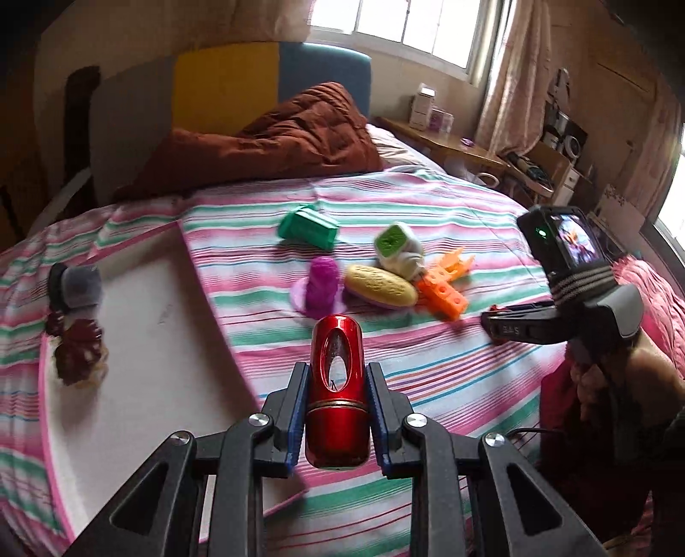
Query: Can you see whether the point at <134, 414> or the point at <439, 192> is farther from the camera?
Result: The point at <439, 192>.
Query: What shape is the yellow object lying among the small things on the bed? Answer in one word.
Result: Oval
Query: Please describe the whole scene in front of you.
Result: I'm looking at a bedroom where a bed is covered with a striped cloth and has various small items spread over it. My gripper is in the foreground, and at the right a person's hand is holding a dark device with a small lit screen. Behind the bed there are windows with curtains and a cluttered wooden desk.
Query: How much farther away does the shiny red metal cylinder located at <337, 398> sit than the point at <433, 504> (cm)?
Result: Approx. 5.5 cm.
Query: Distance to the brown quilt located at <274, 137> exceeds distance to the point at <273, 389> by how much (cm)?
Result: Approx. 22.0 cm.
Query: Depth check: is the point at <155, 286> in front of the point at <286, 202> from the camera's point of view?
Result: Yes.
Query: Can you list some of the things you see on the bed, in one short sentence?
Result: I see a white tray with a pink rim, several small colourful objects and a bunched-up brown quilt.
